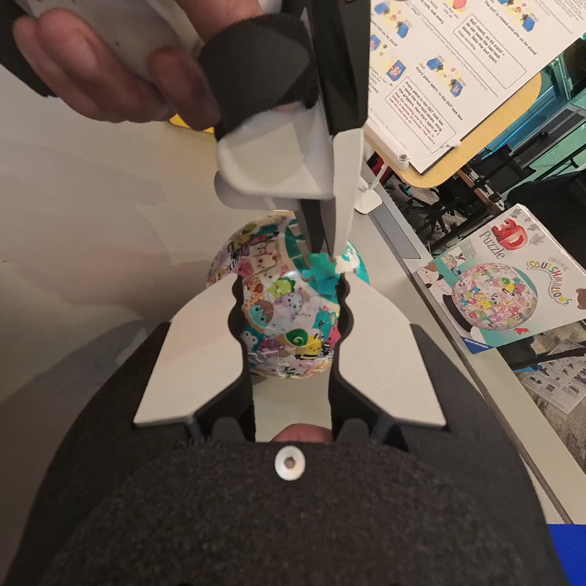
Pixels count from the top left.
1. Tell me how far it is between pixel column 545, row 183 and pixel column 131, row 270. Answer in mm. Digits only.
1743
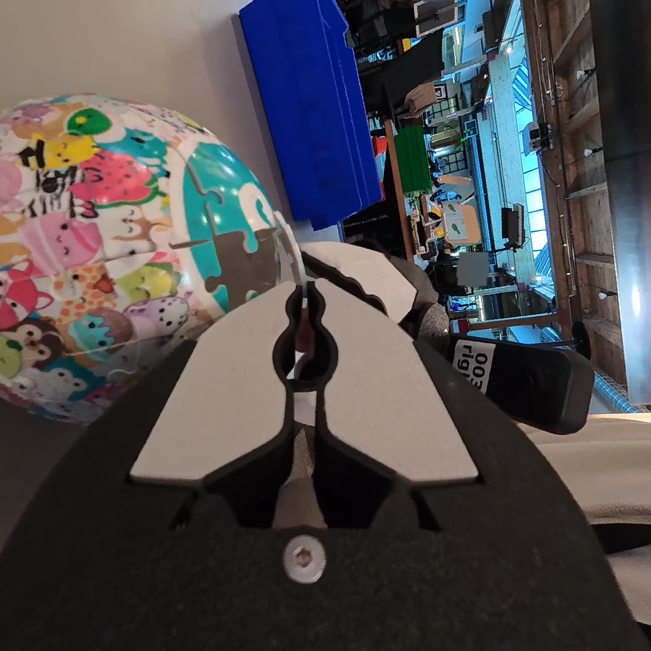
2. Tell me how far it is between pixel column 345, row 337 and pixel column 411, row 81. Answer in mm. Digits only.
2475
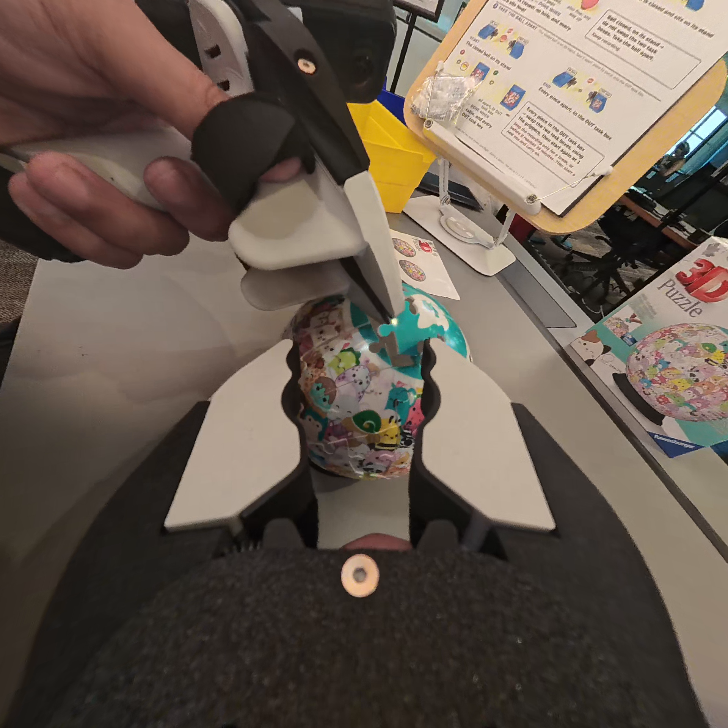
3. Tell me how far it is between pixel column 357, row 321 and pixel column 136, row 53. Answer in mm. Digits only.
112
